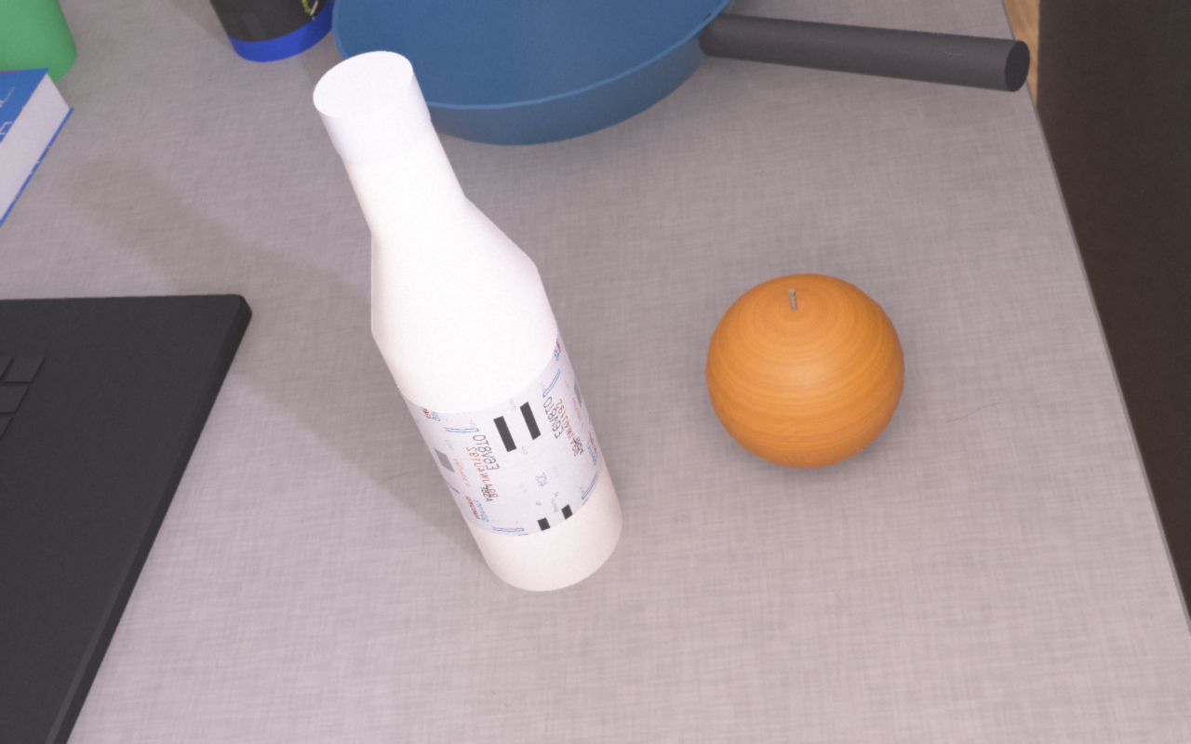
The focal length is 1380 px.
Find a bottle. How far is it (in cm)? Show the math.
Position in the image: (470, 339)
Endpoints: (384, 359), (541, 282)
Size in pixels = sqrt((541 - 384)**2 + (359 - 282)**2) = 175 px
Real size ~ 5.8 cm
Distance from the camera = focal length * real size / size in pixels = 1380 * 5.8 / 175 = 45.7 cm
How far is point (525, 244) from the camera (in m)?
0.69
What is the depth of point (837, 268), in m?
0.63
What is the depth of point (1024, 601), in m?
0.50
